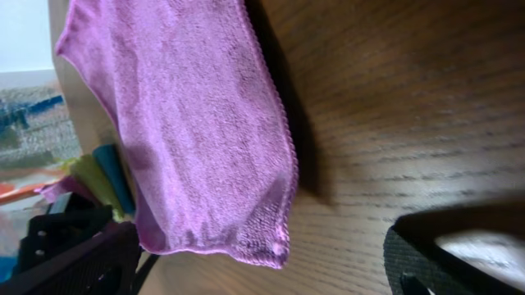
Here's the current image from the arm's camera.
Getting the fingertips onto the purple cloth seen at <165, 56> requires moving 2.7 inches left, 2.0 inches up and 5.0 inches forward.
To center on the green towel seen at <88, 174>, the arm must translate left.
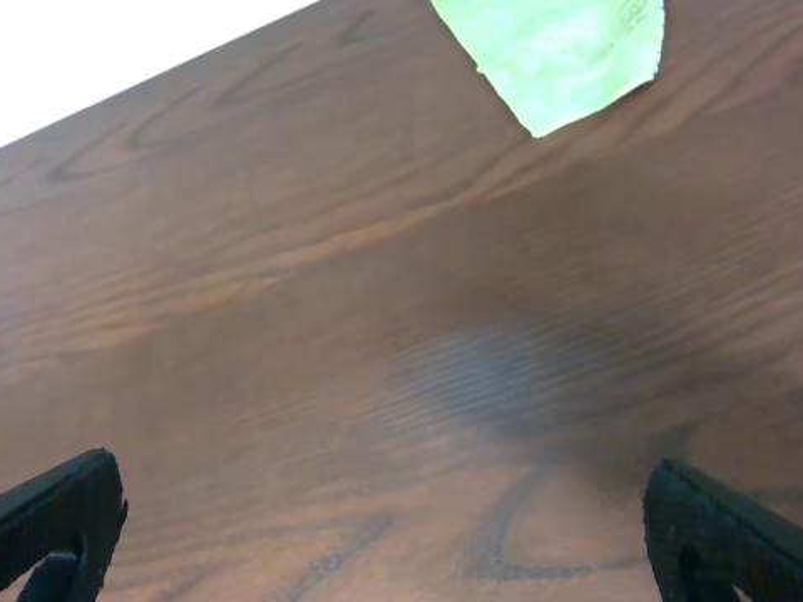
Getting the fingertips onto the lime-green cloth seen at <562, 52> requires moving 5.4 inches right, 2.8 inches up and 15.0 inches forward.
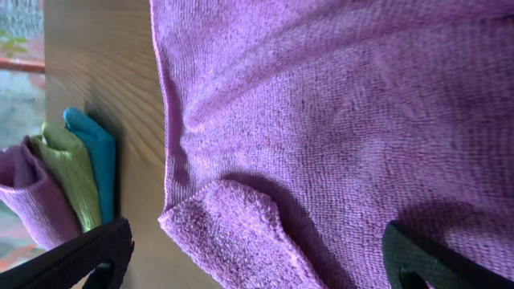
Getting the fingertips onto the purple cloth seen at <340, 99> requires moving 1.4 inches right, 1.7 inches up and 1.5 inches forward.
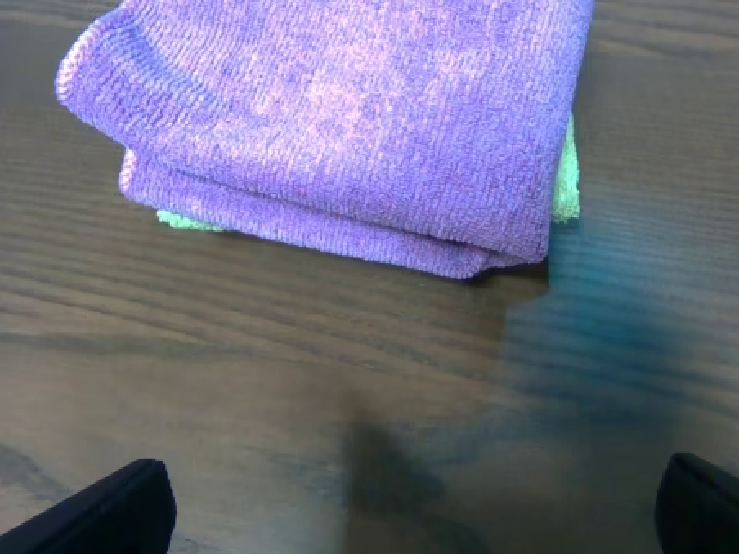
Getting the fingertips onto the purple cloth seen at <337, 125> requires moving 0.7 inches left, 1.9 inches up and 3.4 inches forward.
